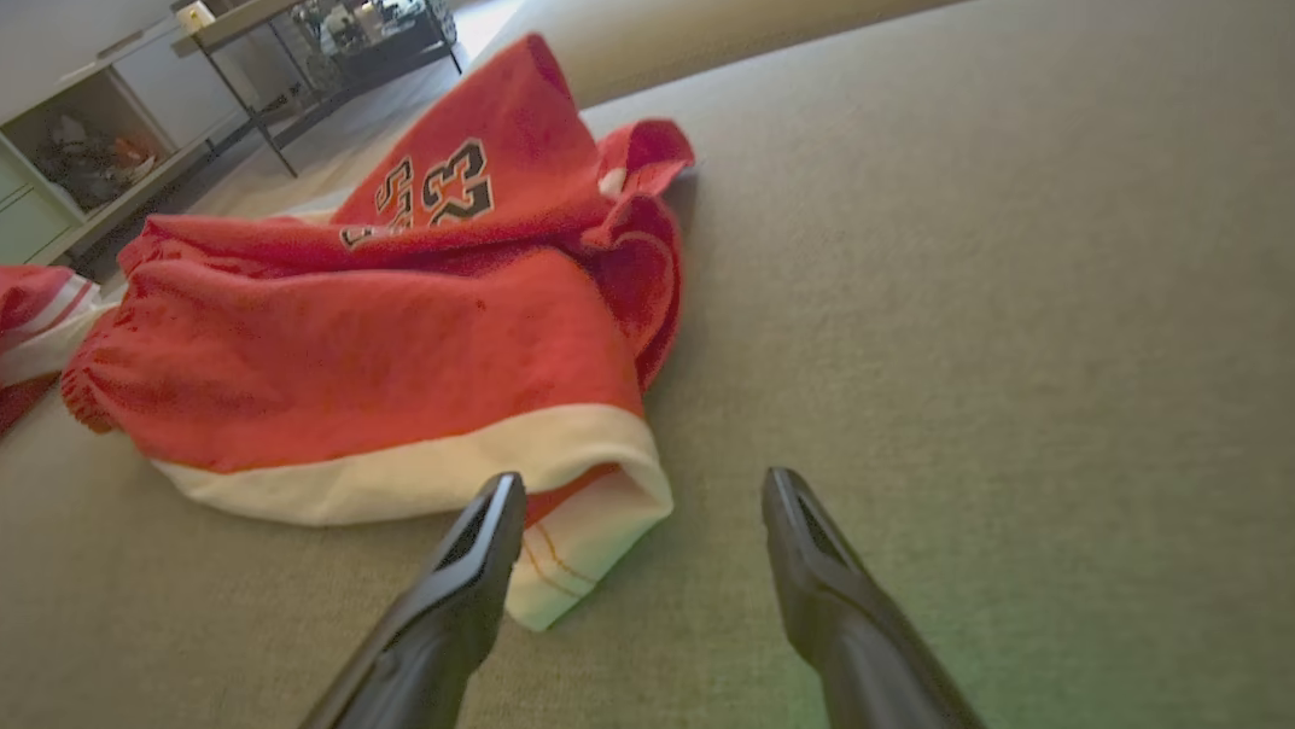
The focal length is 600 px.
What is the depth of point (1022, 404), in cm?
13.8
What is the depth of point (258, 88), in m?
2.621
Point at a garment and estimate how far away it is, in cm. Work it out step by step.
Location: (372, 356)
Edge pixels: (336, 523), (520, 41)
Span in pixels = √((520 - 336)² + (523 - 41)²) = 516 px
Real span ≈ 16.2 cm
Distance from the camera = focal length · real span / span in pixels = 600 · 16.2 / 516 = 18.8 cm
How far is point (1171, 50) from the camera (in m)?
0.215
